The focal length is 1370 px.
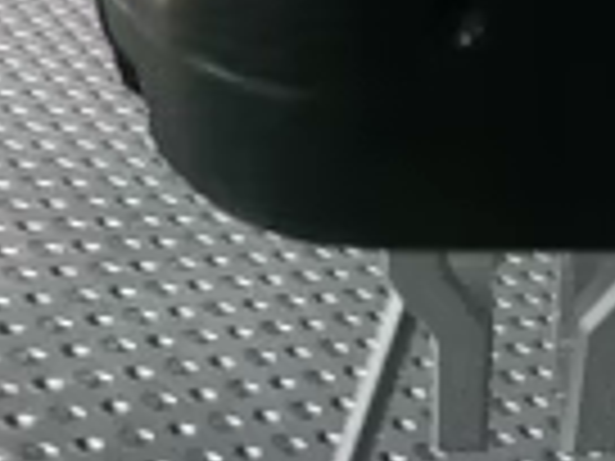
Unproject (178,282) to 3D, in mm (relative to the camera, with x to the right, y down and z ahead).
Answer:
(-43, 17, 462)

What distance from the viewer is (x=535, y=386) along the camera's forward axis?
1.510 ft

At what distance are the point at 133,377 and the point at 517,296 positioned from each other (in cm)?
17.0

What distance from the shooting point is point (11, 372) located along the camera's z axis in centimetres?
39.5

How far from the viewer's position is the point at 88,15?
65.0 centimetres

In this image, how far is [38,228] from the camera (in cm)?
47.0

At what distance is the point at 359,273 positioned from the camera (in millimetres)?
497

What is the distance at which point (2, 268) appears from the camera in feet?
1.445

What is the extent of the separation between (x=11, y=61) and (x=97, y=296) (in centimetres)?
17.6

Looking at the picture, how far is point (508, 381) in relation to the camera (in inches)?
18.24

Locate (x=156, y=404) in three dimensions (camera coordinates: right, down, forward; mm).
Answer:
(-44, 51, 403)

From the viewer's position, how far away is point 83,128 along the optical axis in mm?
547

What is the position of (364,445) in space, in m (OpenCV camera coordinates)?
(0.013, 0.050, 0.318)

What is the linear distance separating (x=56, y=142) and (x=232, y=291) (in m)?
0.108

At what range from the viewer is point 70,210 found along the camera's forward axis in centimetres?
48.5
